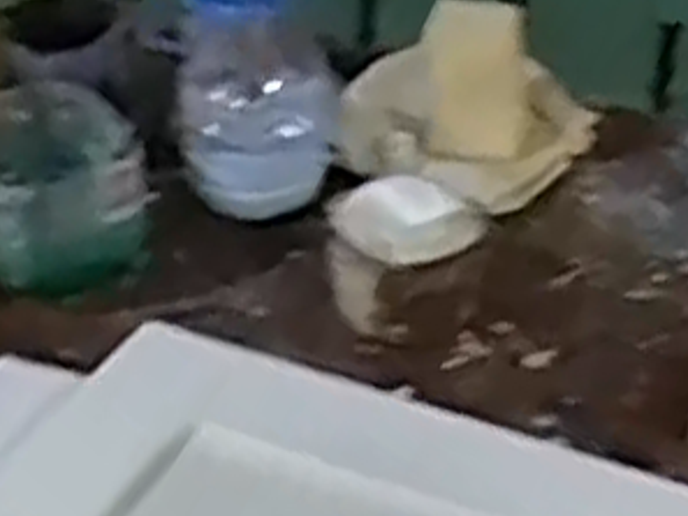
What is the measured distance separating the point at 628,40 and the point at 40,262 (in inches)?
32.35

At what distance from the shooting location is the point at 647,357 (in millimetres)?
750

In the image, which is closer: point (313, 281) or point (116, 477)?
point (116, 477)

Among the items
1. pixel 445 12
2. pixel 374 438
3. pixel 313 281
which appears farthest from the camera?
pixel 445 12

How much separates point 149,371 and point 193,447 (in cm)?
5.2

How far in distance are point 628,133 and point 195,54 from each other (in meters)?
0.249

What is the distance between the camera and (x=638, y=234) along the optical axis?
0.841m

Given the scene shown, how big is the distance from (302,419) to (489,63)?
1.057 ft

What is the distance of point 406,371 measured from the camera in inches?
29.51

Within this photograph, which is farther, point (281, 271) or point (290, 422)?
point (281, 271)

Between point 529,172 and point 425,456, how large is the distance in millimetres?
316

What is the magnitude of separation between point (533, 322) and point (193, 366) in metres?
0.210

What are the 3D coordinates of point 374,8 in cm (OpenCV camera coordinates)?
(2.8, -22.3, 149.0)

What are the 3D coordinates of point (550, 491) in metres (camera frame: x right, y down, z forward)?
(0.071, 0.081, 0.562)

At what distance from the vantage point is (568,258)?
2.672 feet

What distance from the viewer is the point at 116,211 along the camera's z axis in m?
0.756

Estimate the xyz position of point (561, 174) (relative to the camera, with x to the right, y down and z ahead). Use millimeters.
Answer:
(115, -44, 862)

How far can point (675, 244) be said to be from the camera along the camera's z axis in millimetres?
839

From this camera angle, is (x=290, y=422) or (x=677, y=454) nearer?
(x=290, y=422)

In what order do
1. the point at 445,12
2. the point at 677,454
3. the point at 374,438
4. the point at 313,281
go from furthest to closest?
1. the point at 445,12
2. the point at 313,281
3. the point at 677,454
4. the point at 374,438

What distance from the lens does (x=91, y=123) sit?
31.95 inches

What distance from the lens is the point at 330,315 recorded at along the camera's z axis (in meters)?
0.761

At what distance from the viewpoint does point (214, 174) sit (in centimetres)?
81.2
